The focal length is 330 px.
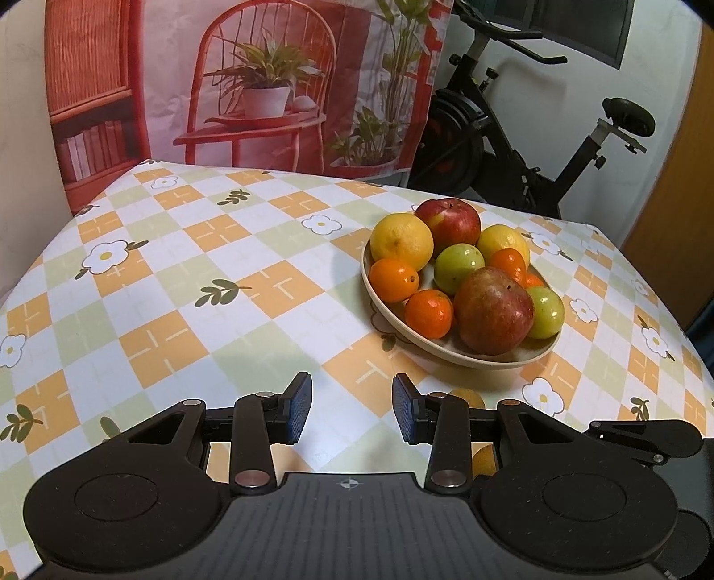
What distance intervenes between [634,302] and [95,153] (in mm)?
1002

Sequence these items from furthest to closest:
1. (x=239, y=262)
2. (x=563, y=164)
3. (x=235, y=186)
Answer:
1. (x=563, y=164)
2. (x=235, y=186)
3. (x=239, y=262)

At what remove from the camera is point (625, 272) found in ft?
1.38

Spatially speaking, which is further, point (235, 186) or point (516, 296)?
point (235, 186)

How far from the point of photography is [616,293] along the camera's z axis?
36.6 centimetres

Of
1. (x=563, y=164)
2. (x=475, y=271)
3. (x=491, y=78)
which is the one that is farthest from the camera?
(x=563, y=164)

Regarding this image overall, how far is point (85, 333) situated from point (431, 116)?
140.0cm

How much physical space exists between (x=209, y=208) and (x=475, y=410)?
35.7cm

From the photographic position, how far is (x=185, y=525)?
1.72 inches

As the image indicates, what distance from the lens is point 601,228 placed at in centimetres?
113.0

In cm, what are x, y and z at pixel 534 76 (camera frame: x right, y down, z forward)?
(80.0, -98.1, 103.6)

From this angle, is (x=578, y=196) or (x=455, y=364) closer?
(x=455, y=364)

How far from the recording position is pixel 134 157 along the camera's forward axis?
564mm

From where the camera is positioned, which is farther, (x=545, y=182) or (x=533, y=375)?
(x=545, y=182)

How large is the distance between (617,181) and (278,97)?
4.334 feet

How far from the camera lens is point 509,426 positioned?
0.08m

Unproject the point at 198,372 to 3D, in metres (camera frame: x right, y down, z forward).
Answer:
(-0.103, 0.047, 0.206)

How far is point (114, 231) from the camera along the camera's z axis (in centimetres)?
30.1

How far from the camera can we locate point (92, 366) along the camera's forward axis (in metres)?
0.19

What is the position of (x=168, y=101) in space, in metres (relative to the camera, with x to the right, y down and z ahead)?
(-0.392, -0.434, 0.547)

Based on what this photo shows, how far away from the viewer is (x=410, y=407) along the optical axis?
11.1cm

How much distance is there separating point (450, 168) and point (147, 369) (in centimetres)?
136.5

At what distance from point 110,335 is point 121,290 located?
5.2 cm
